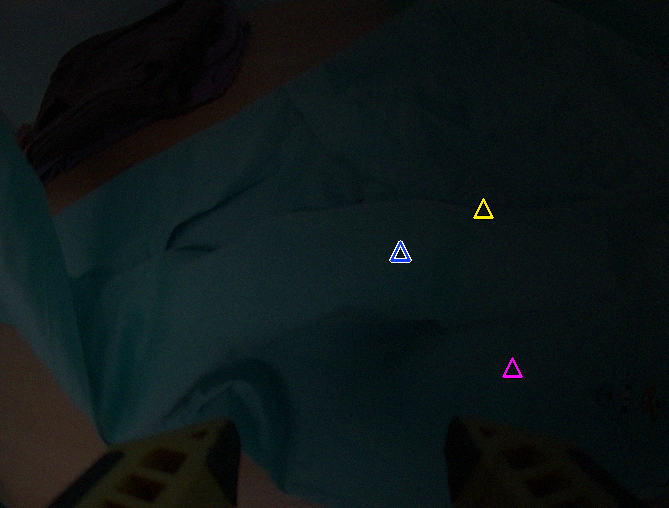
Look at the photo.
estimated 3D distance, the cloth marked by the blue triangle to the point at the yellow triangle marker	5.8 centimetres
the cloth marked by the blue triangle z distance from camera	19.2 centimetres
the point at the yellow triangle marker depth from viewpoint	19.7 centimetres
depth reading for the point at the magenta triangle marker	18.2 centimetres
